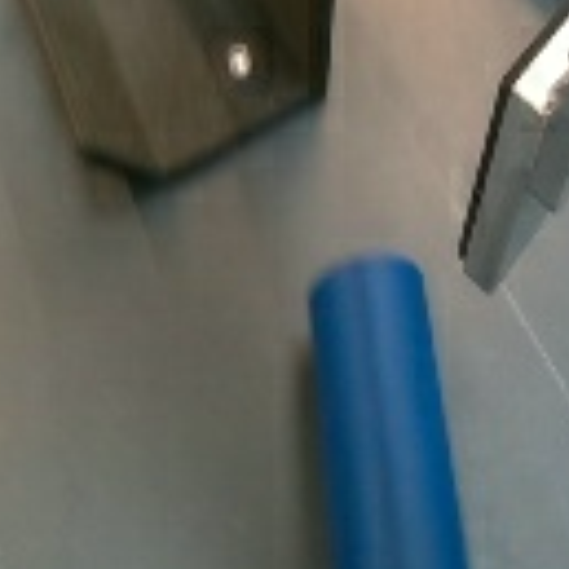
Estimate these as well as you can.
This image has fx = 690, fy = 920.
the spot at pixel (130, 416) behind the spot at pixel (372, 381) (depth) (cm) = 3.7
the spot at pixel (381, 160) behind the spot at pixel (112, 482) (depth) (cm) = 4.9
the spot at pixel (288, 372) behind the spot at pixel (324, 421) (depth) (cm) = 3.5
